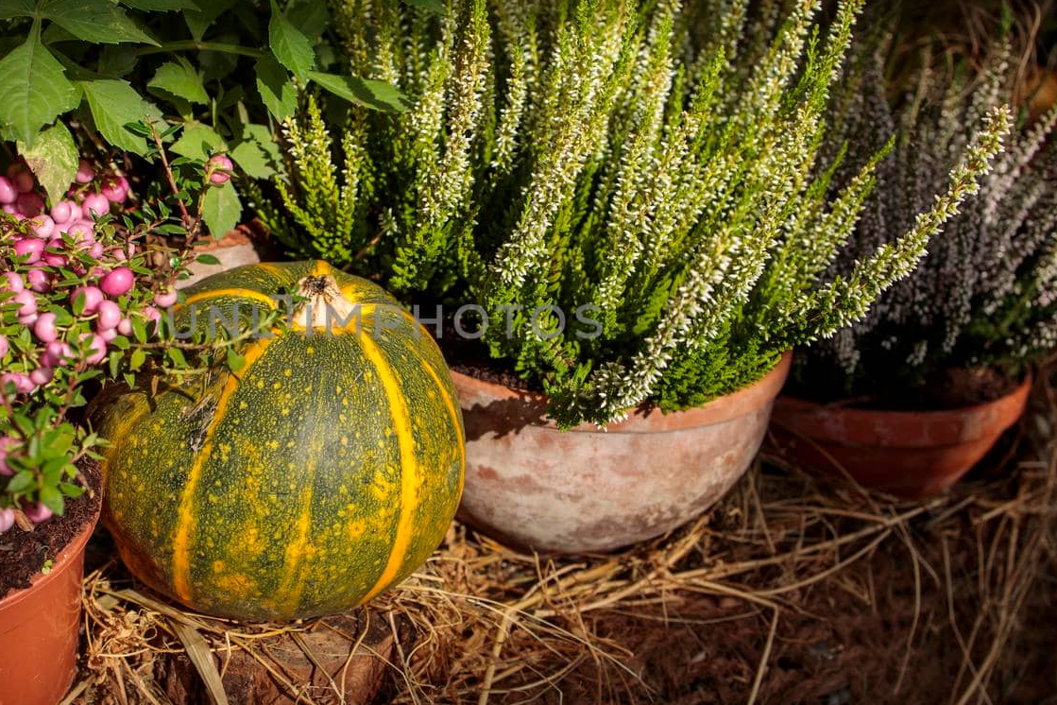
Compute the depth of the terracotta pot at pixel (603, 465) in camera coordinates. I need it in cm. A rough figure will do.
About 75 cm

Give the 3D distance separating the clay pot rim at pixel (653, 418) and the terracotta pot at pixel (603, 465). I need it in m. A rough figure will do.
About 0.04 m

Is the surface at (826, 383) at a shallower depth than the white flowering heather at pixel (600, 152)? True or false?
False

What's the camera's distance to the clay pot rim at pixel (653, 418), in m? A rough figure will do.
About 0.73 m

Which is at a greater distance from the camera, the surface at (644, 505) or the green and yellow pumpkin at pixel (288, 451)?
The surface at (644, 505)

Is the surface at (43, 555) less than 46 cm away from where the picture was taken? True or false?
False

